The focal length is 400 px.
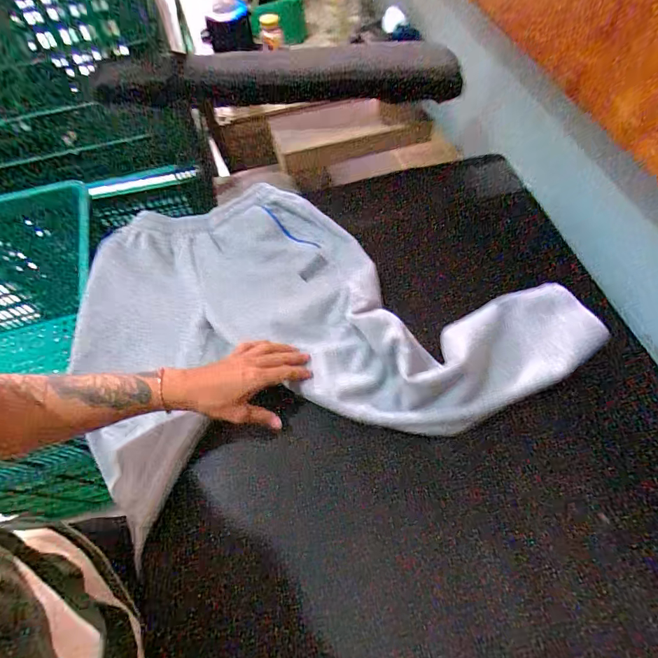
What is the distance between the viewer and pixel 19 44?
24.04 inches

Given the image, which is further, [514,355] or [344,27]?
[344,27]

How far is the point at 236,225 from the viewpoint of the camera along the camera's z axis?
0.714 meters

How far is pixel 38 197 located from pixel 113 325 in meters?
0.356

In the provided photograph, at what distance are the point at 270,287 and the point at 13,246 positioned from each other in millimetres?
594

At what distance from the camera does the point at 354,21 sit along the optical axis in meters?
1.184

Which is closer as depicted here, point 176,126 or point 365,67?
point 365,67

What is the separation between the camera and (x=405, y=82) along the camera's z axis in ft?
2.363

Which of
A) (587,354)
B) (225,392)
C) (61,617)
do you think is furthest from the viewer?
(587,354)

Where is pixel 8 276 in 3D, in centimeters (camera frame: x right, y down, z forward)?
(-71.8, -11.7, 89.7)

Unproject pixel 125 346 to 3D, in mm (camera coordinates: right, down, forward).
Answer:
(-306, 27, 603)

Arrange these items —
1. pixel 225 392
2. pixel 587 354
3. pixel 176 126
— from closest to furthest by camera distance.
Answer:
pixel 225 392
pixel 587 354
pixel 176 126

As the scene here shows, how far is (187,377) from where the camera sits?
0.476m

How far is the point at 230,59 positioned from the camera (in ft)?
2.396

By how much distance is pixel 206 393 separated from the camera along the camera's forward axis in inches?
18.77

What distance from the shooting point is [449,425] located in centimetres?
53.2

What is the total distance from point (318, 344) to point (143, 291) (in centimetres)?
31.0

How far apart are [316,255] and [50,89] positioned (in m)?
0.532

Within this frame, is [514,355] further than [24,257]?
No

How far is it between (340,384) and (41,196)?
67.7 centimetres

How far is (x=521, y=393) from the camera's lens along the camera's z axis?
1.751 ft

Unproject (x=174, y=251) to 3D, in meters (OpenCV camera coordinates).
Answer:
(-0.273, -0.137, 0.709)

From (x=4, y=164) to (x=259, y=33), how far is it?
626 mm
